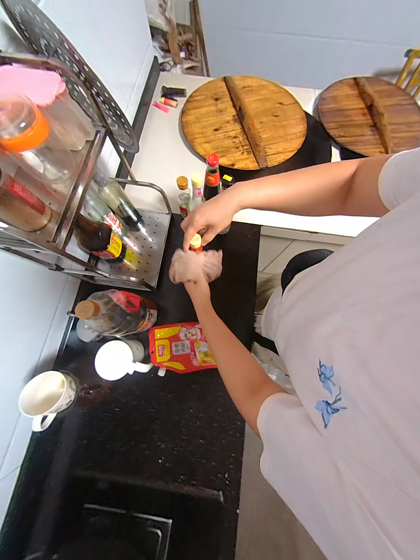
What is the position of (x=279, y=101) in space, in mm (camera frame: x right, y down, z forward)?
(320, -816, 807)

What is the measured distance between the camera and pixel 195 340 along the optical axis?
1.870ft

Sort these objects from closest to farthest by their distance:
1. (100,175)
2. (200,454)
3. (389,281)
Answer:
1. (389,281)
2. (100,175)
3. (200,454)

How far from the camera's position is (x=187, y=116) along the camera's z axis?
2.577ft

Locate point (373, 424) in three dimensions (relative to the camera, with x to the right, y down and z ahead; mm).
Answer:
(144, 127, 156)

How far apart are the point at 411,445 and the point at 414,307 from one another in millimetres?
117

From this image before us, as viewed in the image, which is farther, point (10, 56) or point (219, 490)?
point (219, 490)

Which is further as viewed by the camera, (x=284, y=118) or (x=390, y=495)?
(x=284, y=118)

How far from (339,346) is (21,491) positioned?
2.622 feet

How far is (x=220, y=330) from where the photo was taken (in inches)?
15.98

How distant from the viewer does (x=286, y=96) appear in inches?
31.95

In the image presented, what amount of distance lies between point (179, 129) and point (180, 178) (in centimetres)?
44.6

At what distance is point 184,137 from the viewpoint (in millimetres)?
767

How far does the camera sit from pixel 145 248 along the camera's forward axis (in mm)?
627

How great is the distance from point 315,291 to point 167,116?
3.273 feet

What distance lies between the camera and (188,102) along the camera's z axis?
800mm

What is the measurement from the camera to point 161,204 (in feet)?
2.26

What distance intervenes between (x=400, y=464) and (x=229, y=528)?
83.8 centimetres

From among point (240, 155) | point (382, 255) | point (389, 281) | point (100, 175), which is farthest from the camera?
point (240, 155)

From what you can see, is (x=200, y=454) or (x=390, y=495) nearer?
(x=390, y=495)

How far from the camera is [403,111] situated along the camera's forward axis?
799mm

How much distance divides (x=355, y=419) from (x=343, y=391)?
0.03m

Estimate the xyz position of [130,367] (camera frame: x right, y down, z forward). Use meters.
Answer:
(-0.209, 0.230, 0.464)
